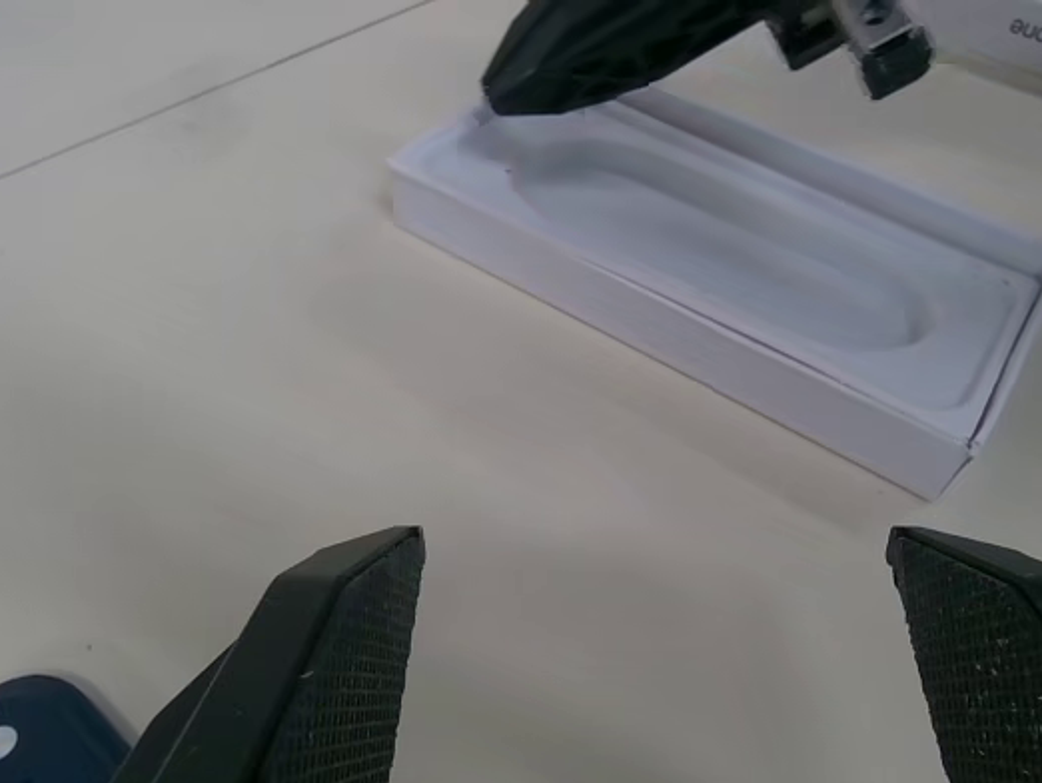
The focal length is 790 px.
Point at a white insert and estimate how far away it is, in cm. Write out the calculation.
Pixel: (745, 262)
Opposite edges: (473, 119), (1003, 362)
Apparent size = sqrt((1003 - 473)**2 + (362 - 119)**2) = 583 px
Real size ~ 16.5 cm
Depth = focal length * real size / apparent size = 790 * 16.5 / 583 = 22.4 cm
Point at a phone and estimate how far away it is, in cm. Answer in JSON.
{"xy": [2, 770], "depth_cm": 12.8}
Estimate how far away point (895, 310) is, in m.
0.216
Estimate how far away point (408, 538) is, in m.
0.098
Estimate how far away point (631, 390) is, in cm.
20.2
